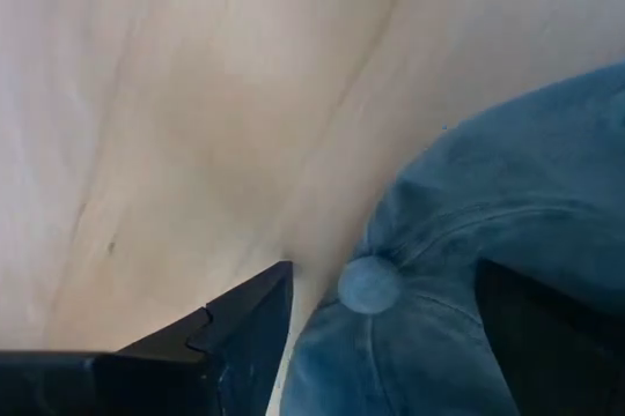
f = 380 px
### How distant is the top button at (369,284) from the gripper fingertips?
0.7 in

